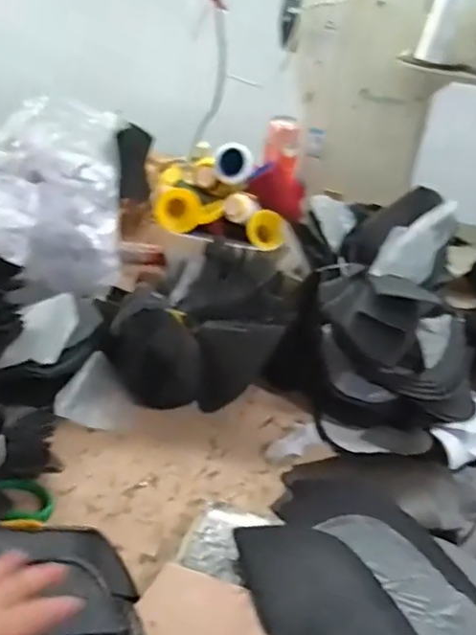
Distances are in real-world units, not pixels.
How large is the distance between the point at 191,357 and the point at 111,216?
1.154 feet

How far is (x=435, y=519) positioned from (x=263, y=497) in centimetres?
17.4

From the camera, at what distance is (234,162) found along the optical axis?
0.932 metres

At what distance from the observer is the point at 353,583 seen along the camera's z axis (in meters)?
0.496

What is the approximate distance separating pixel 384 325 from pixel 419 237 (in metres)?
0.111

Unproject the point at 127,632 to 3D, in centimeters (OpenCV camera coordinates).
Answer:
(-8.4, 24.0, 46.0)

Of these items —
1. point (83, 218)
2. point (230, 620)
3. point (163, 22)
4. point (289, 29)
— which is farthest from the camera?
point (163, 22)

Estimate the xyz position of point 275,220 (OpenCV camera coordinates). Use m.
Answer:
(0.056, -0.142, 0.930)

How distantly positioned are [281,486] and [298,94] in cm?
69.3

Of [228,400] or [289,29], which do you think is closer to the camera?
[228,400]

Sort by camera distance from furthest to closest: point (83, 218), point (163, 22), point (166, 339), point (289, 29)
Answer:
point (163, 22), point (289, 29), point (83, 218), point (166, 339)

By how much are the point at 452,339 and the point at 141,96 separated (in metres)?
1.223

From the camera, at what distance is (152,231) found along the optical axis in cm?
110.8

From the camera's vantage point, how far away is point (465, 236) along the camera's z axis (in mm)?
1149

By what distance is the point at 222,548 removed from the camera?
55.2 cm

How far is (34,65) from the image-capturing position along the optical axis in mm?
1527

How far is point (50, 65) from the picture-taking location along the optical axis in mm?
1547

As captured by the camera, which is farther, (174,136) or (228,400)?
(174,136)

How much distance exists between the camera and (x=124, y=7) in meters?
1.581

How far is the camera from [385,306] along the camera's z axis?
67.4 centimetres

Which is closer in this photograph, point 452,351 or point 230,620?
point 230,620

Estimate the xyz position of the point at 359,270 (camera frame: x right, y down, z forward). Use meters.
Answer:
(0.147, -0.056, 0.746)

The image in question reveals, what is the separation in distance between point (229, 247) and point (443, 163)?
530mm
